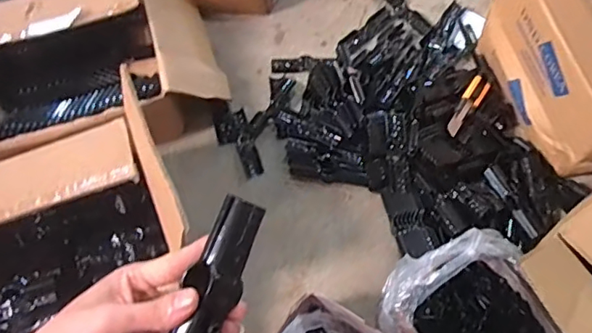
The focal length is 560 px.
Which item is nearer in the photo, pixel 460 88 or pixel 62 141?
pixel 62 141

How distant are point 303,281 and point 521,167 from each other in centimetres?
39.6

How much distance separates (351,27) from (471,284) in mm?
541

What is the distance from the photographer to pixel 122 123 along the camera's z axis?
84.1cm

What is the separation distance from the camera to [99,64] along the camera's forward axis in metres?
1.003

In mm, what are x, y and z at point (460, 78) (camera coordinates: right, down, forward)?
(291, -155, 995)

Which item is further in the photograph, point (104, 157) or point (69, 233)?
point (69, 233)

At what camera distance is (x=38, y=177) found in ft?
2.615

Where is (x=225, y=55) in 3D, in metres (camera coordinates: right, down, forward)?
(-0.131, -0.208, 1.060)

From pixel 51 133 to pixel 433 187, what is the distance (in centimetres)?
60.1

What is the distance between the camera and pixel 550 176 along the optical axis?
0.911 metres

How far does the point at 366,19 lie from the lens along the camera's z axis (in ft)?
3.590

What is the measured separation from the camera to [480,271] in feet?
2.662

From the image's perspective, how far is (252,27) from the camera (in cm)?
110.1

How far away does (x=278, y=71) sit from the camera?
3.409 feet

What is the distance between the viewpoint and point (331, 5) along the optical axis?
1.119 metres

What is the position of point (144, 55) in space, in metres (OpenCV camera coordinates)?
(-0.276, -0.202, 1.030)

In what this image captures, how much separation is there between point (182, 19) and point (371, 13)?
36.0 cm

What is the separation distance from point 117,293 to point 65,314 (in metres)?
0.037

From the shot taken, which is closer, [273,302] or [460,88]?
[273,302]

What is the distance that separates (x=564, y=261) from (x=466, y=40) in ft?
1.651

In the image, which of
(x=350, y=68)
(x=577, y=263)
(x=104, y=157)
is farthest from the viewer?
(x=350, y=68)

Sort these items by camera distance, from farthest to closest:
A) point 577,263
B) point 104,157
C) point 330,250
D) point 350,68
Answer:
point 350,68 → point 330,250 → point 104,157 → point 577,263
